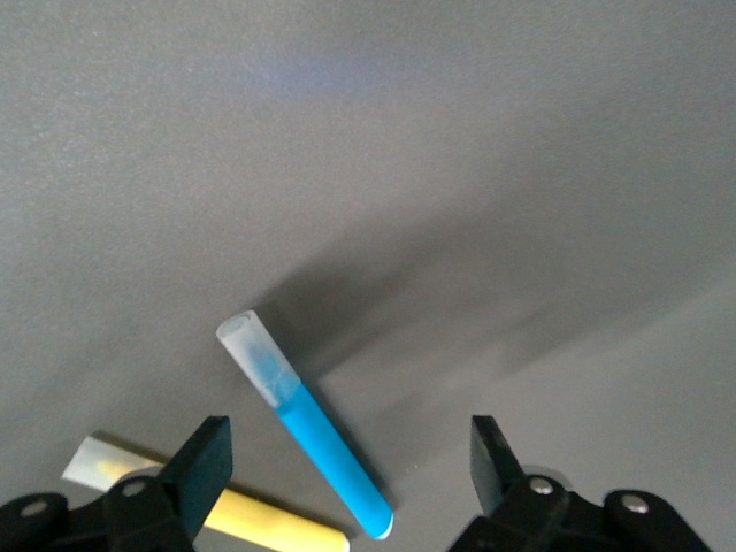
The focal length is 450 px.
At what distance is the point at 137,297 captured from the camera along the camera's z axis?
15.1 cm

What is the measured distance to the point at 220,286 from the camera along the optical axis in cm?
15.4

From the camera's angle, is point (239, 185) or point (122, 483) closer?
point (122, 483)

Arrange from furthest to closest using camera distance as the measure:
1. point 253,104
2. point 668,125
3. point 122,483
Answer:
point 668,125
point 253,104
point 122,483

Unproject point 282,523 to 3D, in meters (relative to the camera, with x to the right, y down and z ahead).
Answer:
(-0.041, 0.113, 0.204)

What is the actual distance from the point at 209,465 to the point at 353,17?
13.7cm

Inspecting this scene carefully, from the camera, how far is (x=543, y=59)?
0.444 feet

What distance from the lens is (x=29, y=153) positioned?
127 mm

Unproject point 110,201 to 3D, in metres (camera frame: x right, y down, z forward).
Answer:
(-0.080, -0.023, 0.136)

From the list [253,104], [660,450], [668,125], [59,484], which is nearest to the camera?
[253,104]

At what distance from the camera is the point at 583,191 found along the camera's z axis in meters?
0.16

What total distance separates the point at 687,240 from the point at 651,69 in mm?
69

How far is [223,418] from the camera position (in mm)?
149

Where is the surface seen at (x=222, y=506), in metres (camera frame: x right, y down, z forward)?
(-0.065, 0.100, 0.193)

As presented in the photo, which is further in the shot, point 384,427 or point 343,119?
point 384,427

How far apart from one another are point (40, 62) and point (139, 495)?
0.12 m

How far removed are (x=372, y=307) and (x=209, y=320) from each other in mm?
59

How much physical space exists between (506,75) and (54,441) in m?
0.21

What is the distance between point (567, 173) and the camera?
15.3cm

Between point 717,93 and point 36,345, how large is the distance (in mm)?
248

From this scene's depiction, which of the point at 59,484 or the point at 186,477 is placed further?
the point at 59,484

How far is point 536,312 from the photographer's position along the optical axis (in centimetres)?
17.6

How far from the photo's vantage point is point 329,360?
6.82 inches
